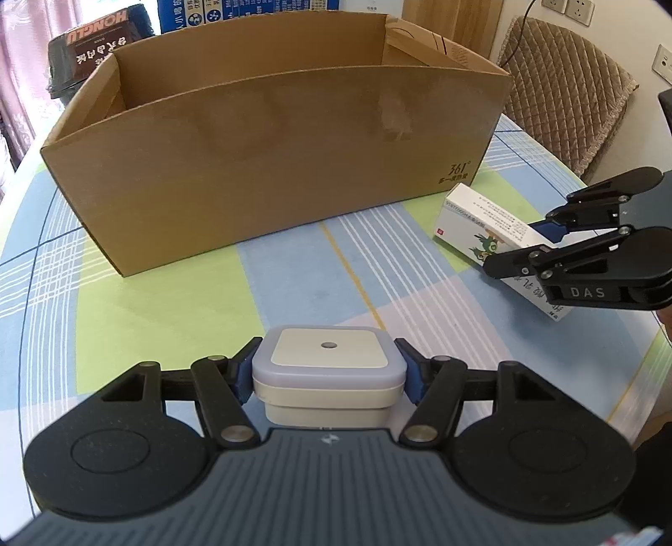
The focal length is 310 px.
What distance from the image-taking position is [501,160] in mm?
328

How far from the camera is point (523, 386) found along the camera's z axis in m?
0.08

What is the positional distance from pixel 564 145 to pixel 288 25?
75.5 cm

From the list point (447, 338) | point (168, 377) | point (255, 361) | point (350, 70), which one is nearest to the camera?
point (168, 377)

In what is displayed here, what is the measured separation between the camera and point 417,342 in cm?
18.9

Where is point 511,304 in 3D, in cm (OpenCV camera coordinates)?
(13.8, 2.8, 20.8)

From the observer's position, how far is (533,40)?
0.55 m

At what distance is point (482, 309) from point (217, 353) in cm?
18.2

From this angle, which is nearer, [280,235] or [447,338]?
[447,338]

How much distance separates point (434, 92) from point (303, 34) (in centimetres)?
20.7

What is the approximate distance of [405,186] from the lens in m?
0.25

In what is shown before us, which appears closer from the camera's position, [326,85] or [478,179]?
[326,85]

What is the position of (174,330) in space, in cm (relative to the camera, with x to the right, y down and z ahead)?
(-10.2, 4.2, 18.5)

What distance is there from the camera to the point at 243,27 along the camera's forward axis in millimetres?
254

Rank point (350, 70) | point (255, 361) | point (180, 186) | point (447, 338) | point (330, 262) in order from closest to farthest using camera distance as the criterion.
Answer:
1. point (255, 361)
2. point (350, 70)
3. point (180, 186)
4. point (447, 338)
5. point (330, 262)

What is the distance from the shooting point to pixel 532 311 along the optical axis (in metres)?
0.20

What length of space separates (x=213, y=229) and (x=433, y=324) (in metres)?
0.16

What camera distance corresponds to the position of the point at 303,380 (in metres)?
0.10

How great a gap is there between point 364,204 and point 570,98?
0.77 meters

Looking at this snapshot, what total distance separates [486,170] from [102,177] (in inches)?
14.05

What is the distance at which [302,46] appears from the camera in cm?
29.7

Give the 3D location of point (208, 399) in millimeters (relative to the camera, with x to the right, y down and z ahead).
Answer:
(-32, 35, 73)

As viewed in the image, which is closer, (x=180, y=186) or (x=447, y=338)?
(x=180, y=186)
